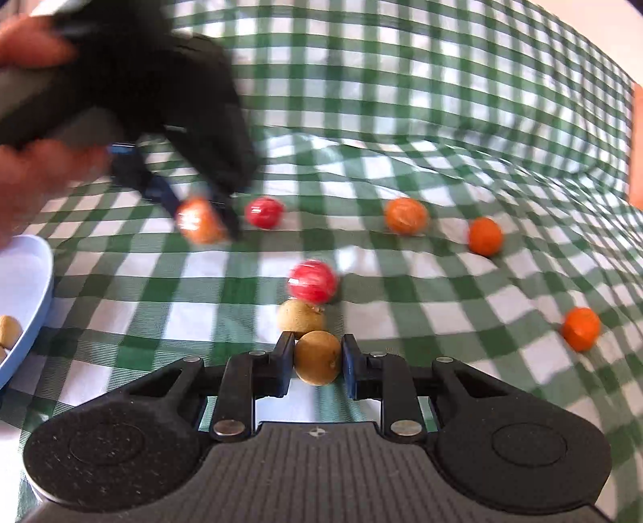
When you look at this picture and think about how far things are from the camera, which would you say is nearer, pixel (298,354) or pixel (453,336)?
pixel (298,354)
Tell me the distance between the camera and pixel (503,257).
256 mm
Can you measure pixel (307,196) to pixel (446,239)?
145 mm
Distance of pixel (453,336) relative to pixel (503,257)?
128 mm
